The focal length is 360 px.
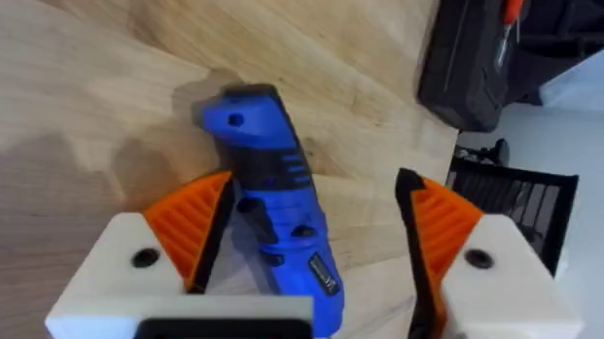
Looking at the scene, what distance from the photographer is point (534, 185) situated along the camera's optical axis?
1264mm

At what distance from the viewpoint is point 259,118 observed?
170mm

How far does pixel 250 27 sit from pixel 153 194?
104 millimetres

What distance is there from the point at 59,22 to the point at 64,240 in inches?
3.38

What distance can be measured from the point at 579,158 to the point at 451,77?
6.113 feet

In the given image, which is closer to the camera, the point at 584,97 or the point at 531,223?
the point at 531,223

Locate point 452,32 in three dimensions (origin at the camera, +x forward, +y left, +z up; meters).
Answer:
(0.376, -0.161, 0.147)

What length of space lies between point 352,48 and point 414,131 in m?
0.17

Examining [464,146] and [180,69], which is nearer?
[180,69]

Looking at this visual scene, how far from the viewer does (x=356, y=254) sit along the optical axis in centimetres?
36.6

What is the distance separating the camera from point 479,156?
151.9cm

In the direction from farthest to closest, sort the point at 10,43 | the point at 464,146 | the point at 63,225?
the point at 464,146 → the point at 63,225 → the point at 10,43

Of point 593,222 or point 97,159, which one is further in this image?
point 593,222

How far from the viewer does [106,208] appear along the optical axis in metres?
0.16

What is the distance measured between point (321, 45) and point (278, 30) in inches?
1.76

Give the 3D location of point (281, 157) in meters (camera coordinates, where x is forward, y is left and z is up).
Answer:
(0.186, 0.011, 0.006)

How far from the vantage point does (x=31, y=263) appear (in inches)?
5.54

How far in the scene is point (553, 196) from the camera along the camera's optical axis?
122.7 cm

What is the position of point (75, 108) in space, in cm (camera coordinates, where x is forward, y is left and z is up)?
(14.0, 8.9, 2.4)

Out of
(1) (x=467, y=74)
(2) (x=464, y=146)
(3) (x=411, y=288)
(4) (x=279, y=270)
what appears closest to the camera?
(4) (x=279, y=270)

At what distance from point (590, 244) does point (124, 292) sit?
7.015ft

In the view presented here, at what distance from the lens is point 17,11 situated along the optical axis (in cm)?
12.0

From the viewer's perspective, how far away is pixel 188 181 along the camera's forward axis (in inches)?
7.42
